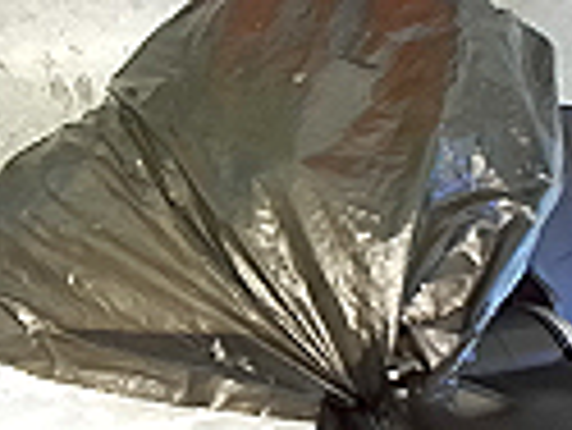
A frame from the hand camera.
**depth from camera for point (x=299, y=391)
[a] 335 mm
[b] 137 mm
[c] 522 mm
[d] 214 mm**
[b] 137 mm

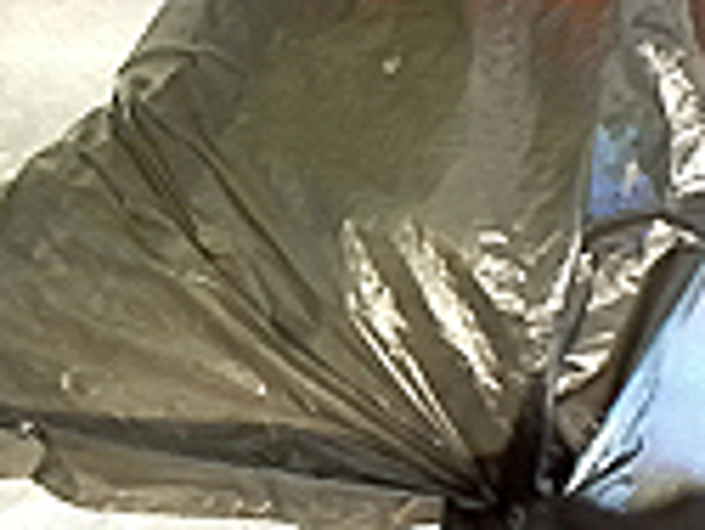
**depth from camera for point (x=239, y=380)
[a] 135 mm
[b] 218 mm**
[a] 135 mm

